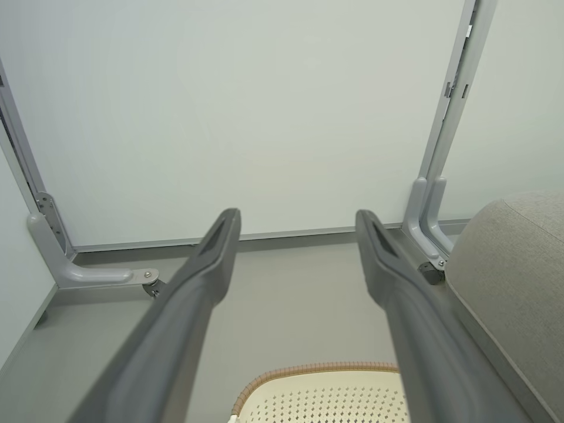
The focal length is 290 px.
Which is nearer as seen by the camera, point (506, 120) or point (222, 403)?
point (222, 403)

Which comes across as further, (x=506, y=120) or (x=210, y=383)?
(x=506, y=120)

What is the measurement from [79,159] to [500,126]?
108.3 cm

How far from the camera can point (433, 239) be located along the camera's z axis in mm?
853

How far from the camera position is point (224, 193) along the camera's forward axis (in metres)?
0.736

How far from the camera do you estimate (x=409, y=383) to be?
0.066 m

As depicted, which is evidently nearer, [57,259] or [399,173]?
[57,259]

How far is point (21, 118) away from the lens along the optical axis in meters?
0.566

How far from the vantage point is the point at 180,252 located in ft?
2.830

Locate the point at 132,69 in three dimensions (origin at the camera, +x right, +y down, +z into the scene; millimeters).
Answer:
(-296, -282, 559)

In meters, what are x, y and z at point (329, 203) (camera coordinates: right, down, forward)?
(0.134, -0.023, 0.809)

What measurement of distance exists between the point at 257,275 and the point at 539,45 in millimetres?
944

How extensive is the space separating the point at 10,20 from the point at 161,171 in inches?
14.77

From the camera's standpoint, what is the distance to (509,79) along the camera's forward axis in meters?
0.701

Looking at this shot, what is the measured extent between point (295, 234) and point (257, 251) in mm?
134

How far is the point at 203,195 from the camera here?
730 mm

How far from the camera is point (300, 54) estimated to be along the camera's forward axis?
598 millimetres

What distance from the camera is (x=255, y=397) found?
0.409m

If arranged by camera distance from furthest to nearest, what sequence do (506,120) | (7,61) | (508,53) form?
(506,120) > (508,53) > (7,61)

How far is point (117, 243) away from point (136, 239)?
0.050 m

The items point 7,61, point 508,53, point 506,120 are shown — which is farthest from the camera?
point 506,120

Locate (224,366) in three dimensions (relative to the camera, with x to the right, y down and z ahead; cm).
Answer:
(-11.4, 31.0, 58.1)

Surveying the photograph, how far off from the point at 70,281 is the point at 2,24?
0.511 metres
